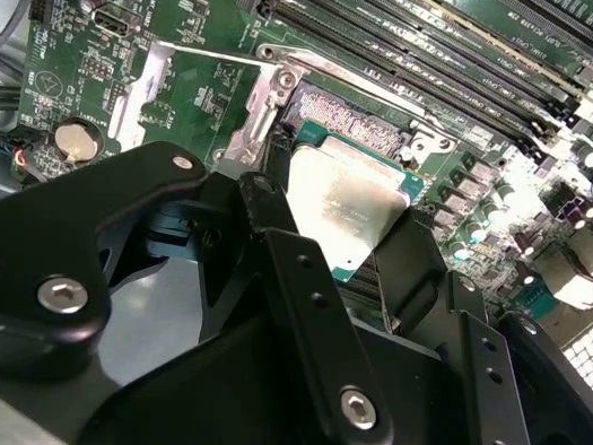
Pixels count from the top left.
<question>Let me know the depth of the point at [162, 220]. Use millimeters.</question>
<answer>About 104 mm from the camera.</answer>
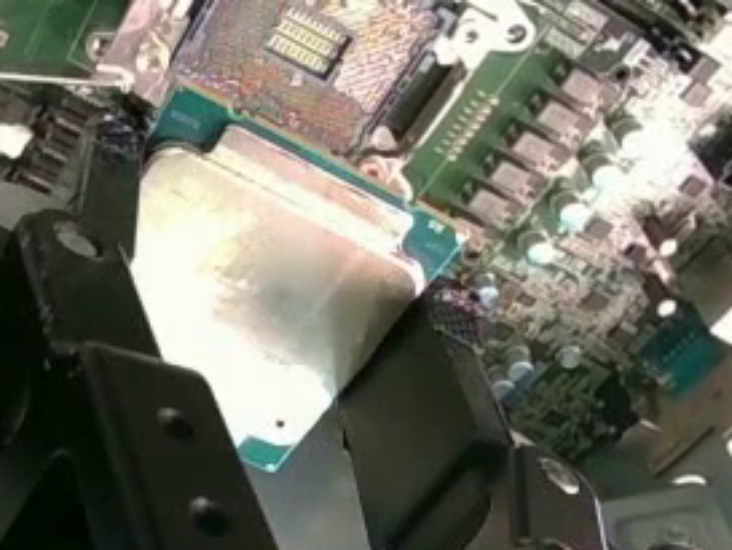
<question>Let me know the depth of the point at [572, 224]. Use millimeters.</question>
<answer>About 319 mm from the camera.</answer>
